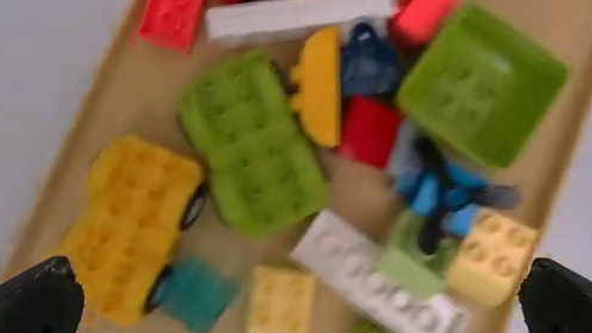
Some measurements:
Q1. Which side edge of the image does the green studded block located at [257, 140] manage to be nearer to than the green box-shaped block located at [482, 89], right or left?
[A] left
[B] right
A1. A

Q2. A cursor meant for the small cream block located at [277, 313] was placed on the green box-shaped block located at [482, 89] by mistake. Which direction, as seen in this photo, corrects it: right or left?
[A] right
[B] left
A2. B

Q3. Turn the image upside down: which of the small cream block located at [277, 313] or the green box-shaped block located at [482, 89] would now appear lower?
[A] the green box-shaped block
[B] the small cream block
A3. A

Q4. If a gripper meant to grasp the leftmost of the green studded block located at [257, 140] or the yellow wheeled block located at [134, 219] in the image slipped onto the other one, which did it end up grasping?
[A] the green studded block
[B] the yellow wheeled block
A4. A

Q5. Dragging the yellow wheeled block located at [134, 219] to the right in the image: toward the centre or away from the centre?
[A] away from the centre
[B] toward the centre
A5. B

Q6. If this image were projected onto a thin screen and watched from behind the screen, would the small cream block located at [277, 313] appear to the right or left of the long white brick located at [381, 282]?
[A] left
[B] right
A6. B

